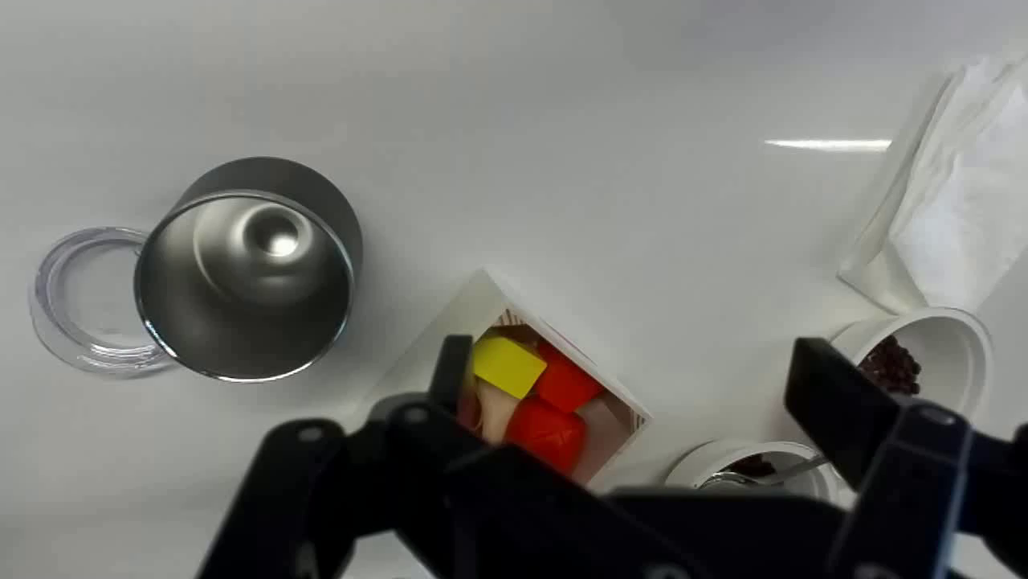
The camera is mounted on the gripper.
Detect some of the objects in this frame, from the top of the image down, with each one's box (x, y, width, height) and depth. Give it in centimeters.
1. white napkin: [838, 55, 190, 258], 43.2 cm
2. stainless steel tumbler: [134, 158, 228, 224], 33.4 cm
3. clear plastic lid: [29, 227, 144, 150], 32.0 cm
4. white paper box: [369, 269, 282, 213], 33.6 cm
5. white bowl: [831, 307, 162, 111], 44.8 cm
6. yellow block: [472, 336, 75, 63], 34.7 cm
7. red block: [533, 341, 71, 72], 36.5 cm
8. red block: [504, 396, 83, 80], 36.2 cm
9. white bowl: [667, 439, 171, 64], 42.7 cm
10. metal spoon: [699, 454, 129, 36], 45.4 cm

